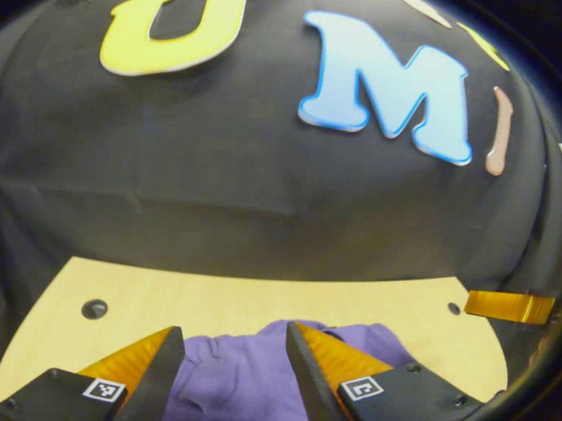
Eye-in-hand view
**Question:** Which has the larger depth value, point (238, 103) or point (426, 261)?
**Answer:** Point (426, 261).

**Question:** What is the distance between the camera and point (251, 330)? In cm, please.
**Answer:** 37.1 cm.

**Question:** Need depth of point (344, 91) from the camera. In cm, please.
**Answer:** 36.6 cm.

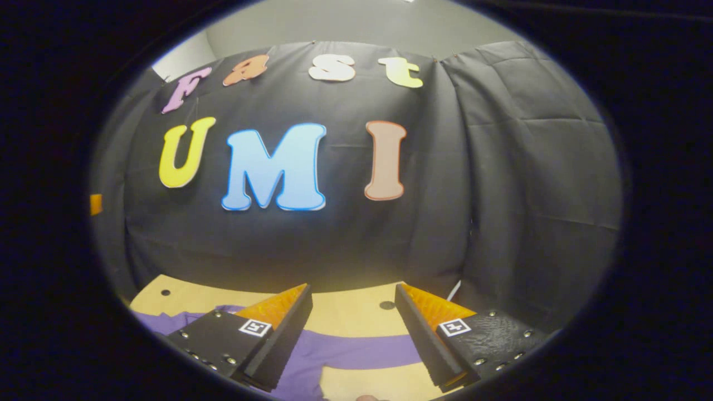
**Question:** What is the distance between the camera and point (409, 274)? In cm, please.
**Answer:** 68.9 cm.

**Question:** Need depth of point (445, 190) from the camera. In cm, please.
**Answer:** 65.2 cm.

